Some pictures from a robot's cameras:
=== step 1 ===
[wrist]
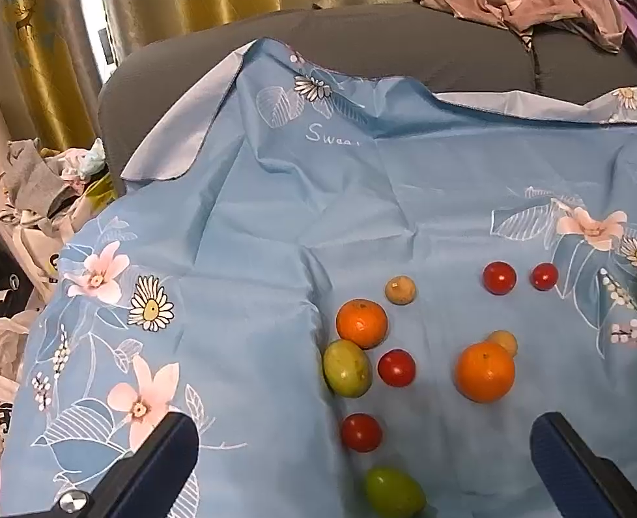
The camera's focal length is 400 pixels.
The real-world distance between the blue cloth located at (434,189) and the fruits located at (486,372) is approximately 0.272 m.
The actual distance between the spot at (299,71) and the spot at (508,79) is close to 0.349 m.
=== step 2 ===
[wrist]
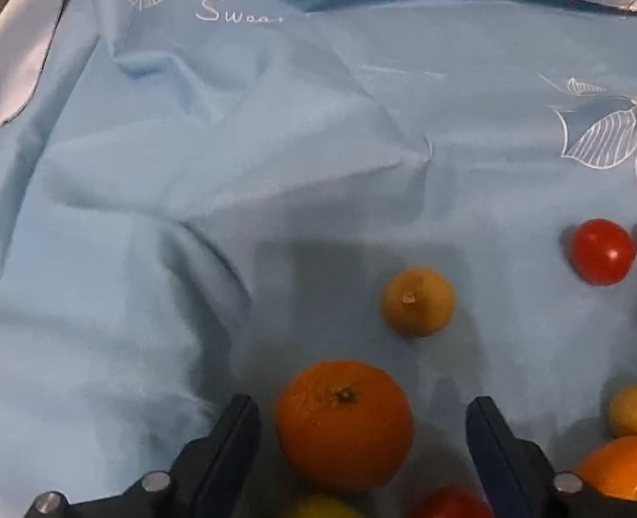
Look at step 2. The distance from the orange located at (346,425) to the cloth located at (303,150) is 0.114 m.
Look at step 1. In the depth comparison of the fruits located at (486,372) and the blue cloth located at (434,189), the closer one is the fruits.
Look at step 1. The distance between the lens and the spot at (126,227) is 0.493 m.
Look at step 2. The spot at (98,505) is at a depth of 0.068 m.
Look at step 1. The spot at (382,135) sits 0.601 m from the camera.
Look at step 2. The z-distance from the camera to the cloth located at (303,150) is 0.167 m.
